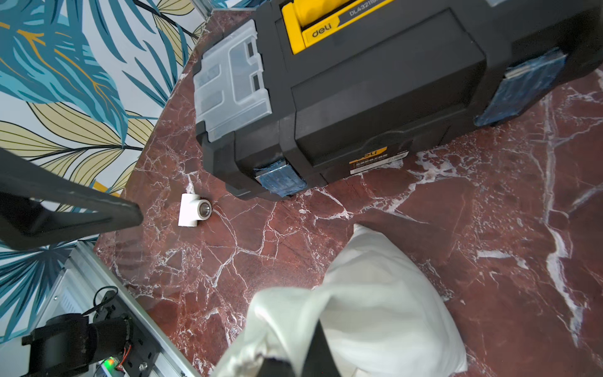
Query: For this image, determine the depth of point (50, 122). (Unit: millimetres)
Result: Close to 468 mm.
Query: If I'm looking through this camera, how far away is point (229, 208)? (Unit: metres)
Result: About 0.427 m.
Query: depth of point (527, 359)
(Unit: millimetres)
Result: It's 235 mm away.
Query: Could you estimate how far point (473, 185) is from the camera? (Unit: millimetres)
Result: Around 291 mm.
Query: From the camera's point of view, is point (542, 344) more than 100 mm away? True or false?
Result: true
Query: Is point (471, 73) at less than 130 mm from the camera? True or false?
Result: false
